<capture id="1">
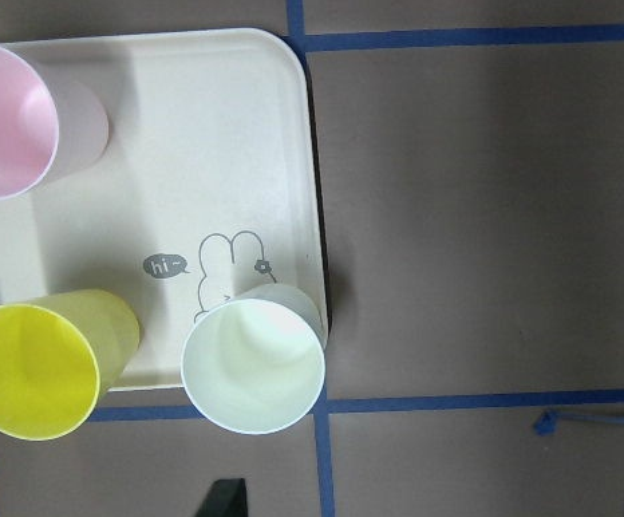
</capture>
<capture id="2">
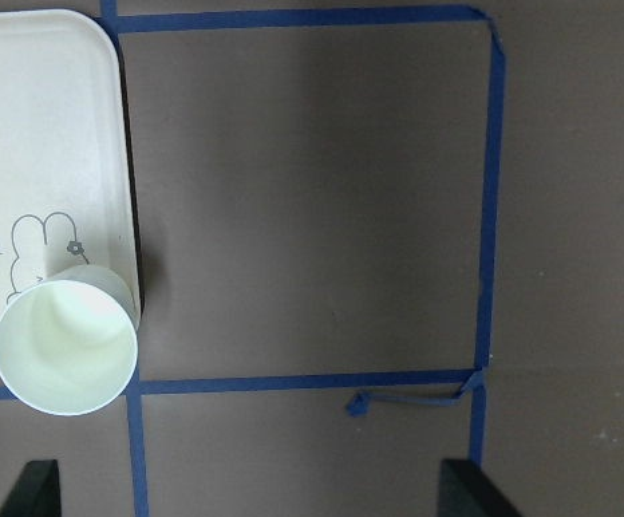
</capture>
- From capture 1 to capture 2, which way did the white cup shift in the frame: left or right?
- left
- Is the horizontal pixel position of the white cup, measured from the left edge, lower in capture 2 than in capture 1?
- yes
